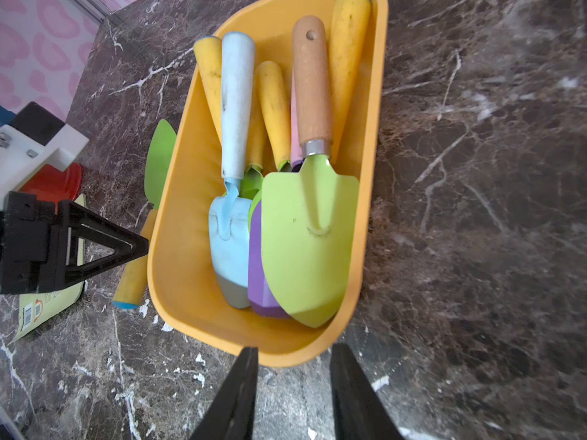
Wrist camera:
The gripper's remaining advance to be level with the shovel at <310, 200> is 3.2 in.
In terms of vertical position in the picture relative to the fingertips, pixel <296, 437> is further down.
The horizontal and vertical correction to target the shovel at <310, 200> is 0.5 in to the right and 1.1 in up.
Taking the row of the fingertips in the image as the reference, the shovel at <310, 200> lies above it.
